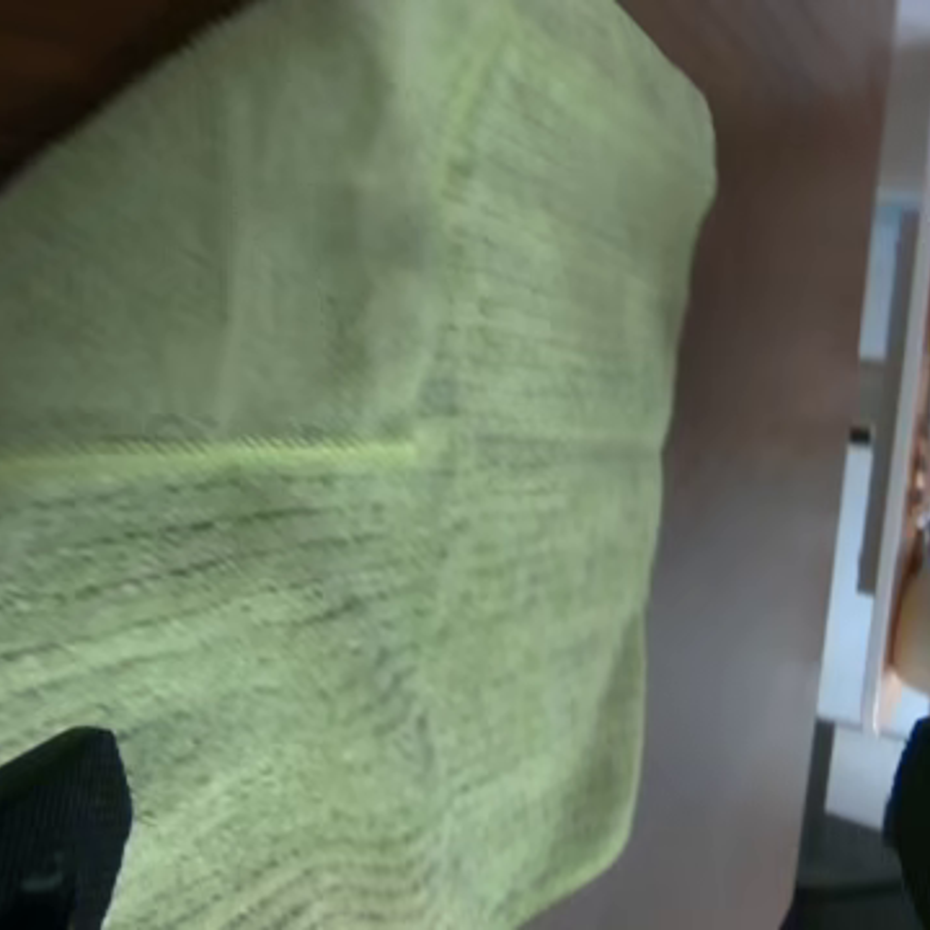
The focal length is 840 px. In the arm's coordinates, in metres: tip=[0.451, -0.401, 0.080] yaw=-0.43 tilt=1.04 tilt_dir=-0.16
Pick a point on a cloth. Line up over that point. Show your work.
Cloth: at (197, 489)
Going straight down, the gripper lands at: (56, 608)
Error right in the image ~ 0.030 m
Error up in the image ~ 0.015 m
Image right, in the arm's axes = (cos(yaw), sin(yaw)) = (cos(-0.43), sin(-0.43)) = (0.909, -0.417)
Image up, in the arm's axes = (-sin(yaw), cos(yaw)) = (0.417, 0.909)
Move = error right * image right + error up * image up = 0.030 * (0.909, -0.417) + 0.015 * (0.417, 0.909) = (0.034, 0.001) m
Target = tip + move = (0.451, -0.401) + (0.034, 0.001) = (0.485, -0.400) m
Length of the move = sqrt(0.034**2 + 0.001**2) = 0.034 m
Lined up already (within 0.02 m)? 0.034 >= 0.02, so no
